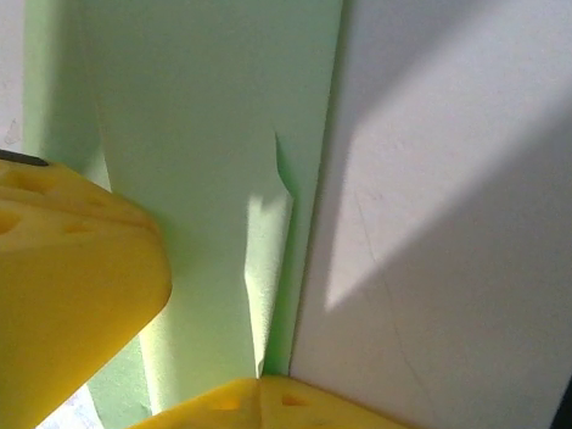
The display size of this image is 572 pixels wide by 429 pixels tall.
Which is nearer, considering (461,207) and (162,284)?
(461,207)

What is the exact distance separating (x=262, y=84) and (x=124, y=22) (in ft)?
0.139

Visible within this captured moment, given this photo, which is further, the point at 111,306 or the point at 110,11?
the point at 110,11

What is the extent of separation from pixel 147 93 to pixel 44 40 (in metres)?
0.050

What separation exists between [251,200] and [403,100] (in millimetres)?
33

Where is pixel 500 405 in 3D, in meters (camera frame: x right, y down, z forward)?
(0.028, 0.025, 0.064)

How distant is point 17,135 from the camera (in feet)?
0.494

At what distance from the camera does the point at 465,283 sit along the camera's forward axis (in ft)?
0.212

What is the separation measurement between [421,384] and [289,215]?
33 mm

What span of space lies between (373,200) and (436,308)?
0.017 m

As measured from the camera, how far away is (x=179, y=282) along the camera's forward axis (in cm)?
10.6

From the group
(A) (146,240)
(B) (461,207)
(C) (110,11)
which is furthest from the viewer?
(C) (110,11)

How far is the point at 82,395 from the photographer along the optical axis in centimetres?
15.6

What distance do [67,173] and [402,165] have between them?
73 mm

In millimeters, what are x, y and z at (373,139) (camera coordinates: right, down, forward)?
(12, -11, 69)

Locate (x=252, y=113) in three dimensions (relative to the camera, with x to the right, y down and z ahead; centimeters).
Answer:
(-0.6, -1.7, 8.3)

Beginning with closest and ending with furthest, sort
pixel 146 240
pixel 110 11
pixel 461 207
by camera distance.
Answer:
pixel 461 207 < pixel 146 240 < pixel 110 11

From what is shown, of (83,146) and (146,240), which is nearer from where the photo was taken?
(146,240)

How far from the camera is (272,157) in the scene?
82 millimetres

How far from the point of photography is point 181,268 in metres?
0.105

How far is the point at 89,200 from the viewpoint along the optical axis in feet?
0.306

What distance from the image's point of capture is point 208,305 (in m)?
0.101

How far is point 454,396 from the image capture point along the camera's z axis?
68 millimetres
